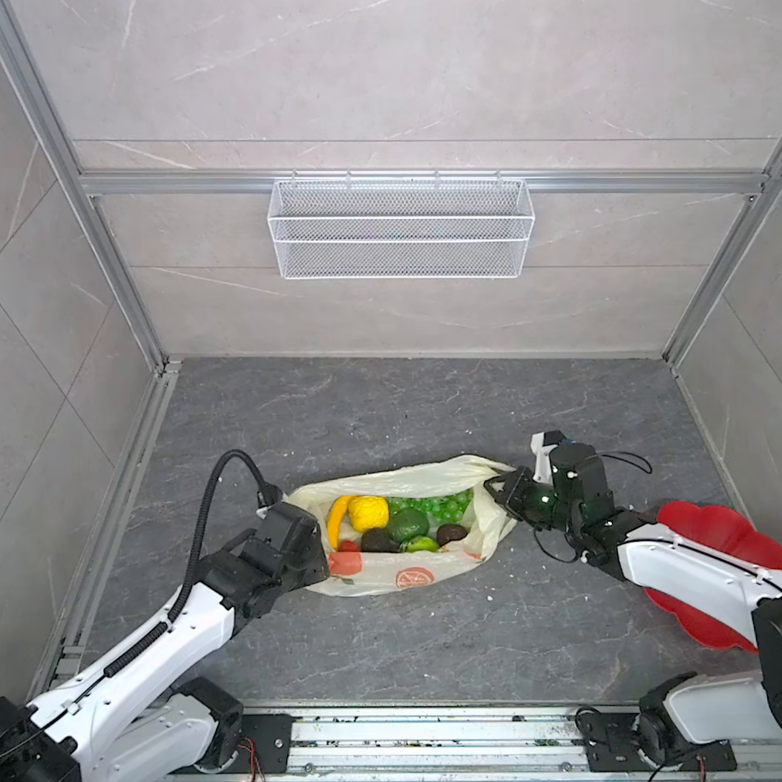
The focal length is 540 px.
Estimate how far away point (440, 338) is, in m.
1.229
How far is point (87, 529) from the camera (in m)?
1.013
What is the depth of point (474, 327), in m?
1.210
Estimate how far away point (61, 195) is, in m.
0.924
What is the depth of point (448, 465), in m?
0.876
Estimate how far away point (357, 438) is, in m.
1.090
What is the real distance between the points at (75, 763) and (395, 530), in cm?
57.4
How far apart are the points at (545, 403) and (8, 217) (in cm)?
100.1
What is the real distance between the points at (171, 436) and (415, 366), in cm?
53.9
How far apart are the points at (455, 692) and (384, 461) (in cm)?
41.9
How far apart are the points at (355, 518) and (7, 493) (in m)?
0.525
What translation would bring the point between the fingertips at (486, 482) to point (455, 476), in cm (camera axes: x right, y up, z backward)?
-5.2, 1.2, 1.6
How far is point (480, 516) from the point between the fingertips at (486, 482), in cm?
6.9
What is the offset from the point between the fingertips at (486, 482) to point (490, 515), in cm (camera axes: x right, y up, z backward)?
-0.4, -4.2, 5.4
